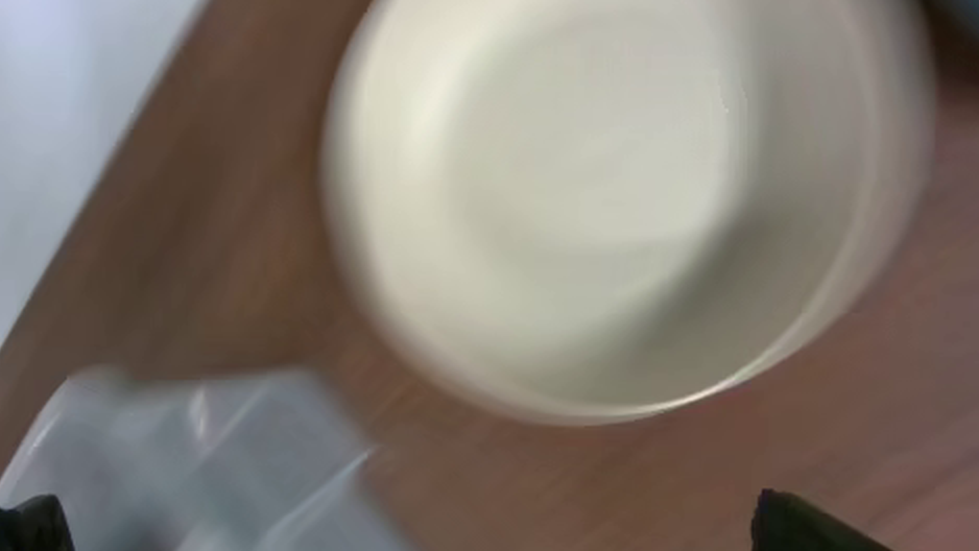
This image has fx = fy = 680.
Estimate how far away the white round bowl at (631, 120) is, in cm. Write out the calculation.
True span: about 25.4 cm
Edges: (326, 168), (923, 168)
Span in the image = 923 - 326 = 597 px
Distance = focal length * true span / span in the image = 680 * 25.4 / 597 = 28.9 cm
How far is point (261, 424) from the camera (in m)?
0.388
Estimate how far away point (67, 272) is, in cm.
46.2
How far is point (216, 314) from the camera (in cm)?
40.2
